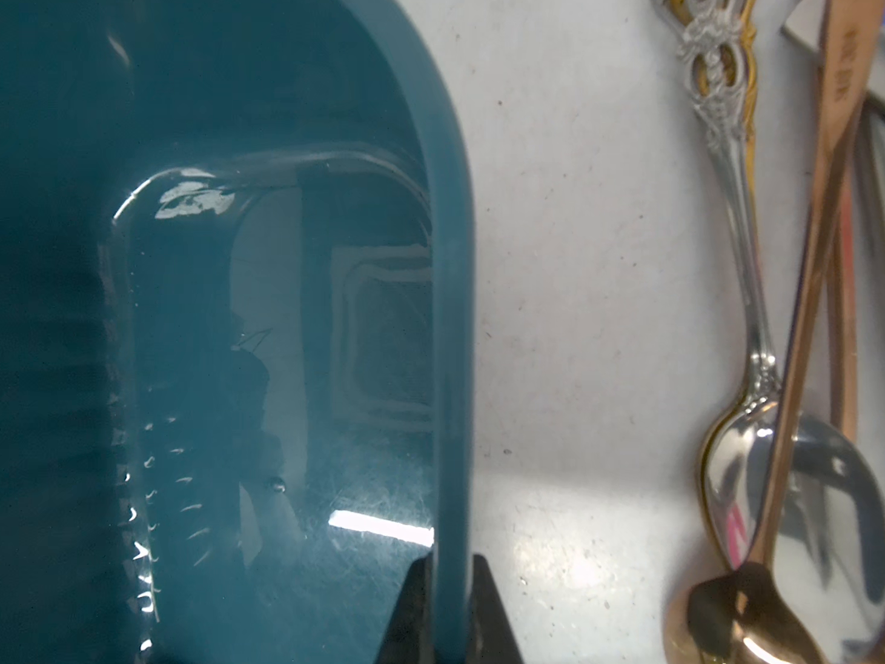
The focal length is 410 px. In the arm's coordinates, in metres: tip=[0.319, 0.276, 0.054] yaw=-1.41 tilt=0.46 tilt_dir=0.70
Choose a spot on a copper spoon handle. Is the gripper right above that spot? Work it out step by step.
Copper spoon handle: pixel (842, 91)
Where the gripper would land: (480, 505)
Error right in the image ~ 0.084 m
Error up in the image ~ 0.106 m
Image right, in the arm's axes = (cos(yaw), sin(yaw)) = (cos(-1.41), sin(-1.41)) = (0.160, -0.987)
Image up, in the arm's axes = (-sin(yaw), cos(yaw)) = (0.987, 0.160)
Move = error right * image right + error up * image up = 0.084 * (0.160, -0.987) + 0.106 * (0.987, 0.160) = (0.118, -0.066) m
Target = tip + move = (0.319, 0.276) + (0.118, -0.066) = (0.437, 0.210) m
Distance to move = sqrt(0.118**2 + (-0.066)**2) = 0.135 m
Lined up (within 0.02 m)? 0.135 >= 0.02, so no
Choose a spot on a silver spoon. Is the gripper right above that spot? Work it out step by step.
Silver spoon: pixel (713, 35)
Where the gripper would land: (480, 505)
Error right in the image ~ 0.059 m
Error up in the image ~ 0.124 m
Image right, in the arm's axes = (cos(yaw), sin(yaw)) = (cos(-1.41), sin(-1.41)) = (0.160, -0.987)
Image up, in the arm's axes = (-sin(yaw), cos(yaw)) = (0.987, 0.160)
Move = error right * image right + error up * image up = 0.059 * (0.160, -0.987) + 0.124 * (0.987, 0.160) = (0.132, -0.038) m
Target = tip + move = (0.319, 0.276) + (0.132, -0.038) = (0.451, 0.238) m
Distance to move = sqrt(0.132**2 + (-0.038)**2) = 0.137 m
Lined up (within 0.02 m)? 0.137 >= 0.02, so no
